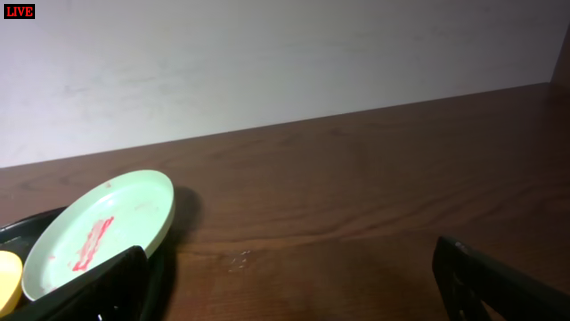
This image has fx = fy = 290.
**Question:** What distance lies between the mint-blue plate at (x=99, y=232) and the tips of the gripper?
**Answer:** 36.1 centimetres

